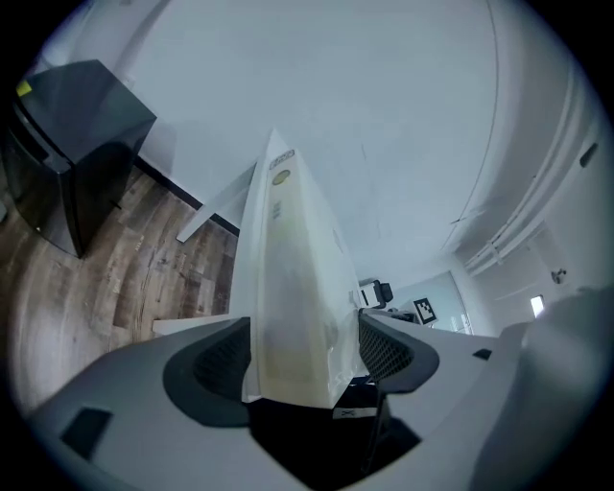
Q1. In this picture, how far from the camera is point x=221, y=257? Measure in centimeters. Number only.
A1. 94.2

Q2. I want to know how far point x=242, y=251 is from point x=221, y=257. Measure in centimeters. Number only.
A2. 99.7

Q3. What's the range from the camera to point x=242, y=251? Measure in centimeters. Number only.
A3. 11.9

Q4. depth of point x=410, y=267
Measure in centimeters. Number only.
A4. 218.9

Q5. How far would I have to move to get from point x=191, y=220 to point x=410, y=267 in a straight line? Measure in centimeters. Number only.
A5. 288.4

